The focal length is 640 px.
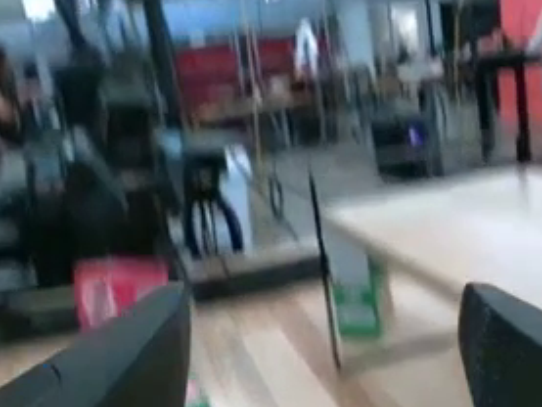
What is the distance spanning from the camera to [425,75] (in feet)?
16.677

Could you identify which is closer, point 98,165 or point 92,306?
point 92,306

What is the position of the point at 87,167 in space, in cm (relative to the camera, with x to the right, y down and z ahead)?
(-16.4, -3.2, 56.2)

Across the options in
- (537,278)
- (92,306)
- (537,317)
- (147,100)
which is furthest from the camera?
(147,100)

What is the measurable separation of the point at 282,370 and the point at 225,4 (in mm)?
4635

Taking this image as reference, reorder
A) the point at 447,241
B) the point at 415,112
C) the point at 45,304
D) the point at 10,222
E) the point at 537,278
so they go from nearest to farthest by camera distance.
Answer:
the point at 537,278
the point at 447,241
the point at 45,304
the point at 10,222
the point at 415,112

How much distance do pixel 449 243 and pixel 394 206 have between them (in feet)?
0.349

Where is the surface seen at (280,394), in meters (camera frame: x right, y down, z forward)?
(0.008, 0.156, 0.516)

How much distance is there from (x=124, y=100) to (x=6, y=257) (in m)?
0.920

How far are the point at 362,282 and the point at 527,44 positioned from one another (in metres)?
4.682

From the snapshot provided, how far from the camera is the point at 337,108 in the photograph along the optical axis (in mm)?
5107

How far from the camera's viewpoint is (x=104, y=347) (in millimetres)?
78

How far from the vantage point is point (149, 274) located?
0.564m

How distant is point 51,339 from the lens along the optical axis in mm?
700

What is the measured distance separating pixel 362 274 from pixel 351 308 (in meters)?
0.035

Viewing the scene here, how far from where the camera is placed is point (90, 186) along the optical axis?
0.559 metres

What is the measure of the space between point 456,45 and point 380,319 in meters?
4.831

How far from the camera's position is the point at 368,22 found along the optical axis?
4997 mm

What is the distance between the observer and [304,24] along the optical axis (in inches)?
195.15

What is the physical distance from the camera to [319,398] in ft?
1.645

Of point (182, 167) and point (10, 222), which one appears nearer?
point (182, 167)

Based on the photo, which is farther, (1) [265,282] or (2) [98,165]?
(1) [265,282]

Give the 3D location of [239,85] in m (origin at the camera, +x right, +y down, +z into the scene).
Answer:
(-0.249, -0.936, 5.007)
